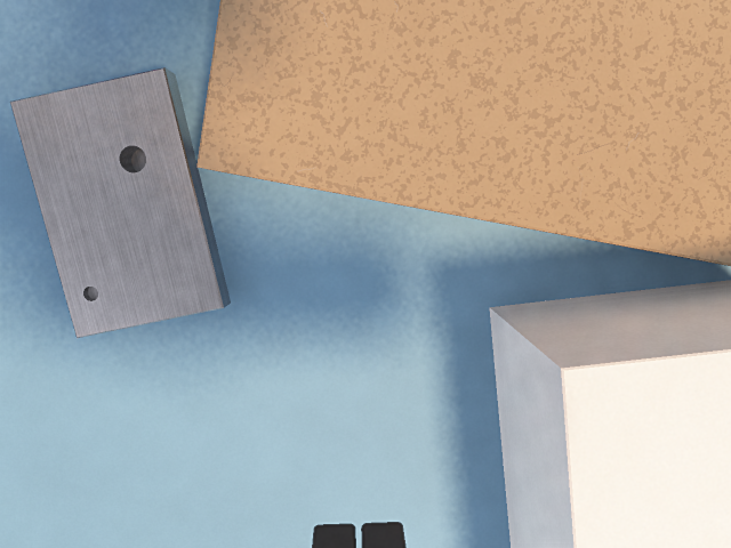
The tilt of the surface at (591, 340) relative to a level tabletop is 90°.
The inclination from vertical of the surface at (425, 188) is 90°.
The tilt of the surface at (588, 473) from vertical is 90°.
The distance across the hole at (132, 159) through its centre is 0.009 m.
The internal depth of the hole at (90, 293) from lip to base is 0.003 m.
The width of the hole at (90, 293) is 0.005 m.
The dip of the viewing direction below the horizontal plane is 83°.
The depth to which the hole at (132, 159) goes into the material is 0.010 m.
